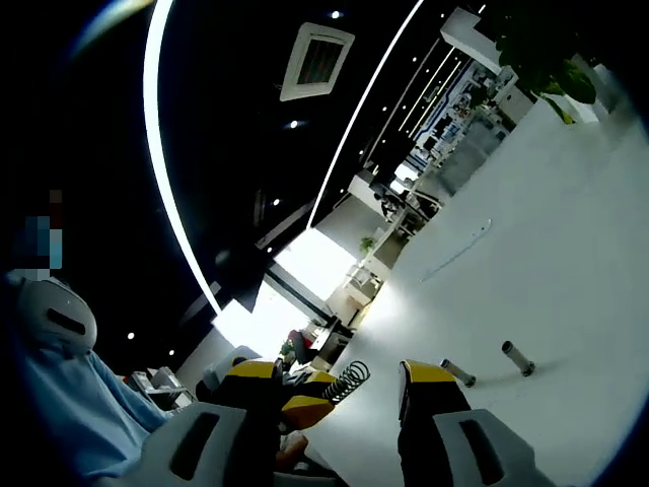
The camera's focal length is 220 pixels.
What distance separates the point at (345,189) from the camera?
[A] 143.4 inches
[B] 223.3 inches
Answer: [B] 223.3 inches
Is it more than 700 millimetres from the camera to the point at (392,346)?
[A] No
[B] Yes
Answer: [A] No
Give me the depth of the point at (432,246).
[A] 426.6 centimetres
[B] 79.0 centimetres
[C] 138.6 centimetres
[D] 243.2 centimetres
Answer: [B] 79.0 centimetres
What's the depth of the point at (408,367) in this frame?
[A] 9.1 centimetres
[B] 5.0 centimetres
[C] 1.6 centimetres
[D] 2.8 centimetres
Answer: [A] 9.1 centimetres
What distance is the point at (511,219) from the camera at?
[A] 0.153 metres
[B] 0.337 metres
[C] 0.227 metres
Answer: [B] 0.337 metres
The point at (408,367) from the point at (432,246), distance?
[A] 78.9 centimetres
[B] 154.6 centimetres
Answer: [A] 78.9 centimetres
